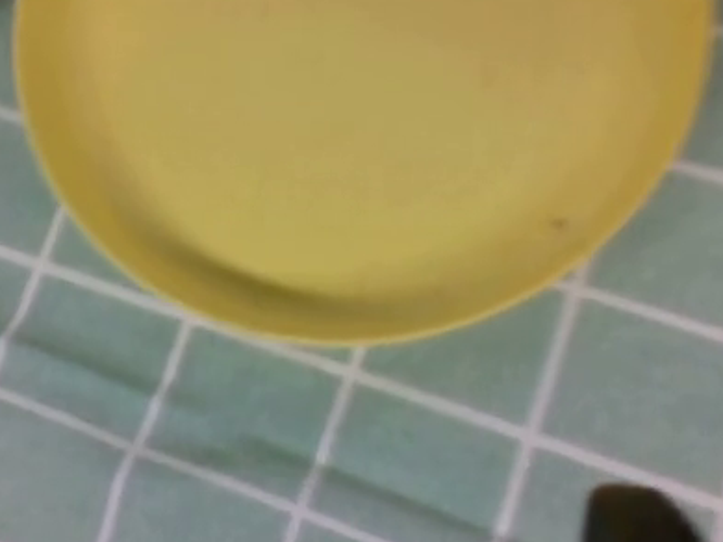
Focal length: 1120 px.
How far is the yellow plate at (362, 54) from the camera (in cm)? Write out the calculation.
Actual size ≈ 19.1 cm
Edges: (17, 67), (703, 67)
Apparent size = 703 - 17 = 686 px
Depth = focal length · actual size / apparent size = 1120 · 19.1 / 686 = 31.2 cm
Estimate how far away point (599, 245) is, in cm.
30.2
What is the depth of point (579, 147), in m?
0.306
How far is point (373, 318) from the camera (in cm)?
30.0
